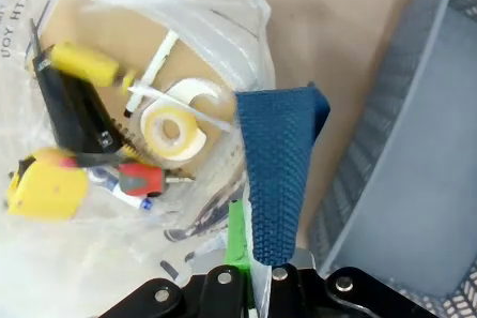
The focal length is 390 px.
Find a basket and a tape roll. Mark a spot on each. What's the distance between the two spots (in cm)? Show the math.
Basket: pixel (437, 205), depth ≈ 35.6 cm
Tape roll: pixel (166, 146), depth ≈ 34.2 cm
Offset across the image ≈ 28.4 cm
Depth offset = 35.6 - 34.2 = 1.4 cm
Straight-line distance = √(offset across the image² + depth offset²) = √(28.4² + 1.4²) = 28.4 cm
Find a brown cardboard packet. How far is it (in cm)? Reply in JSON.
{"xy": [123, 33], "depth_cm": 34.9}
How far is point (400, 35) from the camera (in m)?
0.298
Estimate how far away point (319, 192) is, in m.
0.368
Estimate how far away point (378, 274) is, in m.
0.378
